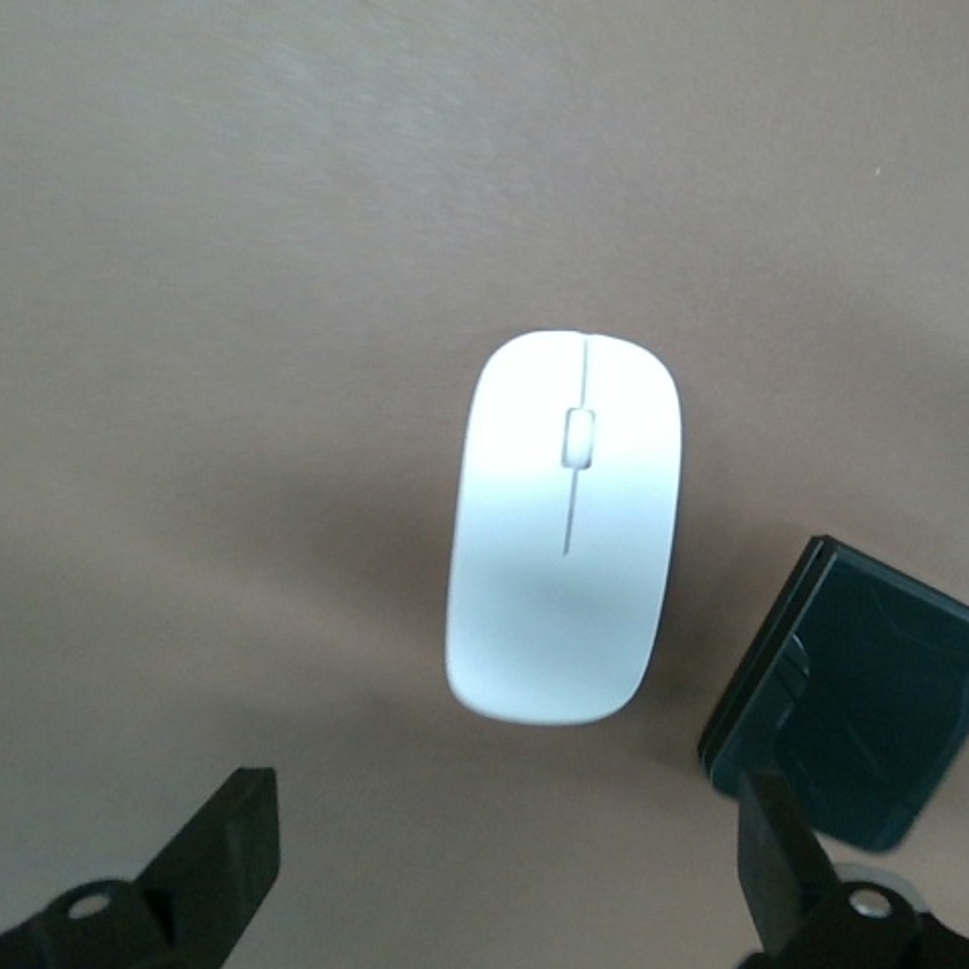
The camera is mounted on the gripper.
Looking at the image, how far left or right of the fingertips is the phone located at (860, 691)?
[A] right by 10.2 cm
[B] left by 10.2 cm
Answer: [A] right by 10.2 cm
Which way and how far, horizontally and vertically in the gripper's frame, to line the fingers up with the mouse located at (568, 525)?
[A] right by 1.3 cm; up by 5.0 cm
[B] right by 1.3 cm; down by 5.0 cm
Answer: [A] right by 1.3 cm; up by 5.0 cm
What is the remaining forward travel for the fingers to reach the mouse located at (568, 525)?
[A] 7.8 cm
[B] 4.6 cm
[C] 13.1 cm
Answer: [B] 4.6 cm
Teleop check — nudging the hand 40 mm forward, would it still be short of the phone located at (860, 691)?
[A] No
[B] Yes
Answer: [B] Yes
